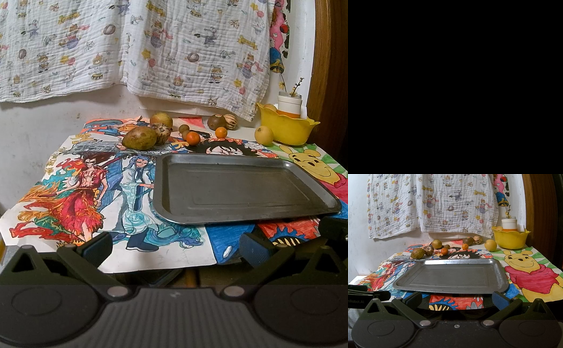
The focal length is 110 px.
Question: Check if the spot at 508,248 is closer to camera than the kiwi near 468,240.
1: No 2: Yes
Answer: 2

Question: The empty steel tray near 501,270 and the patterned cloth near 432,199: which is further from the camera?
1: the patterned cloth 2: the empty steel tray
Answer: 1

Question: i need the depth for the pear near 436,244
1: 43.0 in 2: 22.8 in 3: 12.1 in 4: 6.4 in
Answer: 2

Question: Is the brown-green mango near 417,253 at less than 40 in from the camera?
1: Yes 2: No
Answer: 1

